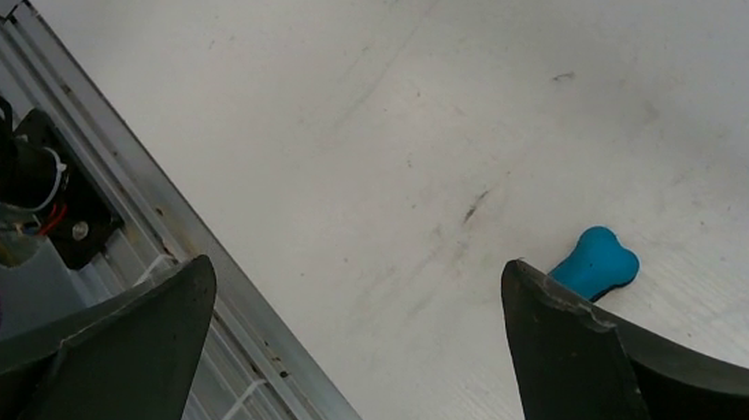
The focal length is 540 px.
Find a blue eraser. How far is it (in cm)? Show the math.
Location: (600, 264)
Edges: (575, 247), (615, 288)
Size in pixels = √((615 - 575)² + (288 - 247)²) = 57 px
Actual size ≈ 3.3 cm
Depth = focal length × actual size / size in pixels = 540 × 3.3 / 57 = 31.3 cm
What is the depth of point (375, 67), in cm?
44.0
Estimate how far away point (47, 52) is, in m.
0.619
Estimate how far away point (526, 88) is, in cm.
38.8
